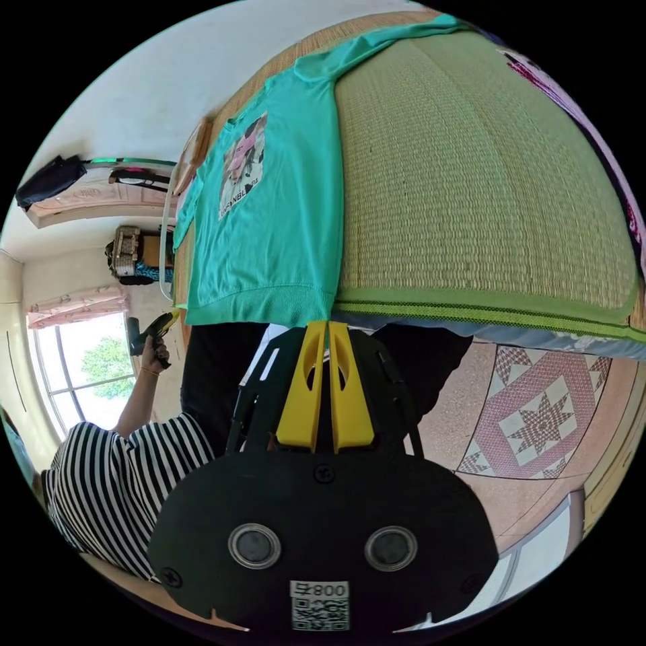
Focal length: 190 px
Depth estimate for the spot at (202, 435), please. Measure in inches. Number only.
14.5
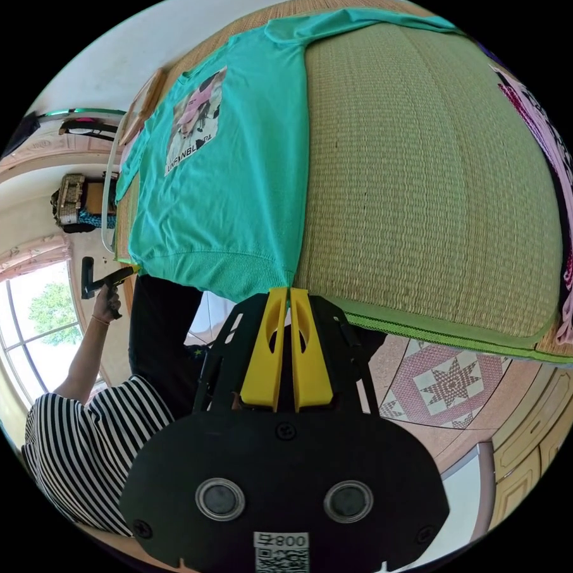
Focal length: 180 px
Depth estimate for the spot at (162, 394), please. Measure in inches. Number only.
13.3
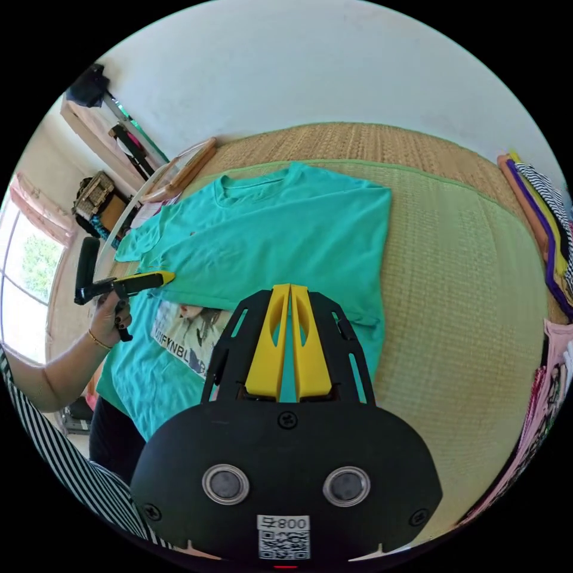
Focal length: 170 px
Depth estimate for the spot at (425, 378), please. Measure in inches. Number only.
8.8
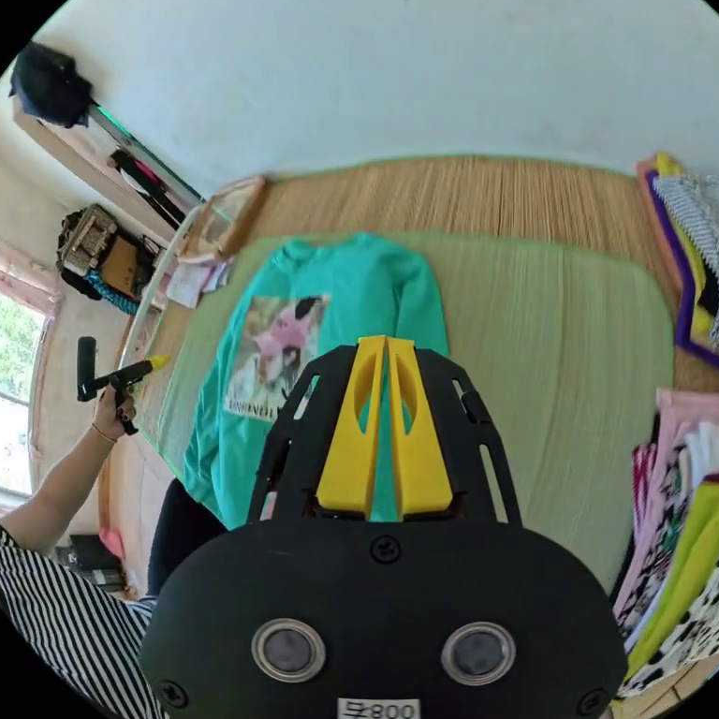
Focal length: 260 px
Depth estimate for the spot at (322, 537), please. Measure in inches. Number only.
1.9
